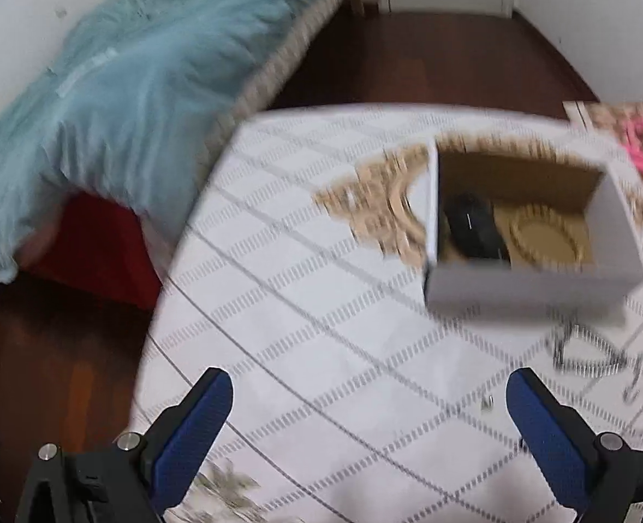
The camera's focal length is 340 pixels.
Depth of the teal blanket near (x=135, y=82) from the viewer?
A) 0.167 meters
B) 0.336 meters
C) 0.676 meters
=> B
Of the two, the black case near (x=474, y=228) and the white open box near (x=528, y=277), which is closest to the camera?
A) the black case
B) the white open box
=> B
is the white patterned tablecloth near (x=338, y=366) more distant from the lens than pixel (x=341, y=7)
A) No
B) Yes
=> A
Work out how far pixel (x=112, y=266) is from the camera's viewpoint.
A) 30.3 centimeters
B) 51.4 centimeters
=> B
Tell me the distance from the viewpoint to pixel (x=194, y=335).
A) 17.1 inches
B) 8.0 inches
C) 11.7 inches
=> C
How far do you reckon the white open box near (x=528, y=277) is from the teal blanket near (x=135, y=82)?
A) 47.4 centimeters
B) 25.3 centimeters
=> A
